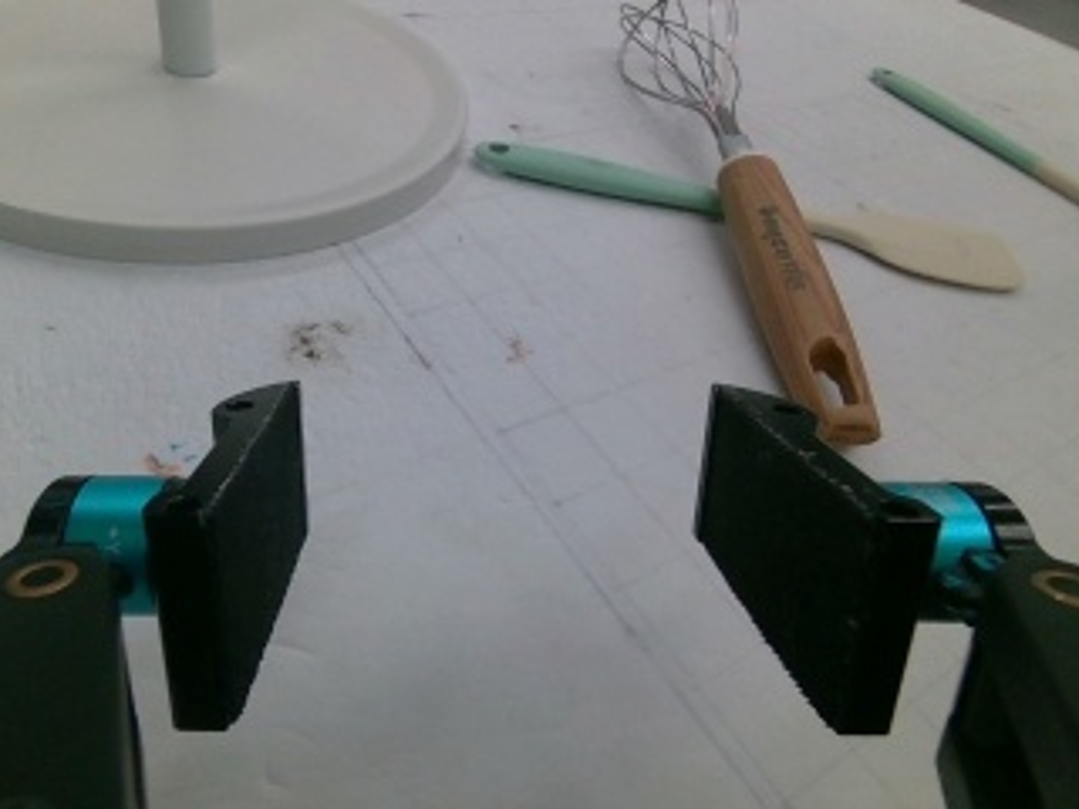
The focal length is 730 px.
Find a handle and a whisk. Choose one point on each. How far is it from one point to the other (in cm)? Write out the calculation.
Handle: at (800, 311), depth ≈ 21.3 cm
Whisk: at (676, 55), depth ≈ 39.2 cm
Offset across the image ≈ 16.3 cm
Depth offset = 39.2 − 21.3 = 17.9 cm
Distance = √(offset across the image² + depth offset²) = √(16.3² + 17.9²) = 24.2 cm
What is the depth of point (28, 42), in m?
0.271
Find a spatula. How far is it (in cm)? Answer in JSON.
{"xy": [952, 254], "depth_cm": 28.4}
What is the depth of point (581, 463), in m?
0.182
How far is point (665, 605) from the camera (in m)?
0.158
